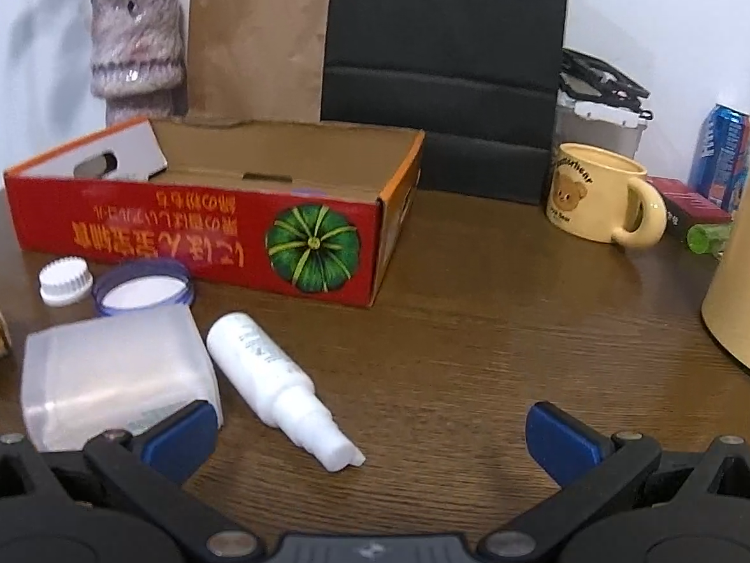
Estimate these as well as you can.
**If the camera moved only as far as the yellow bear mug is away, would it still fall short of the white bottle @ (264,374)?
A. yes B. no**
B

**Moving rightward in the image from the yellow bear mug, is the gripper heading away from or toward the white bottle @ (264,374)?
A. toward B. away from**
B

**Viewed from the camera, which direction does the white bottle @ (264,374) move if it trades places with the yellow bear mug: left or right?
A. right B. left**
A

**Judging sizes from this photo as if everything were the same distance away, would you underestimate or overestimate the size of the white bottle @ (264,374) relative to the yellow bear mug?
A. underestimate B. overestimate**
B

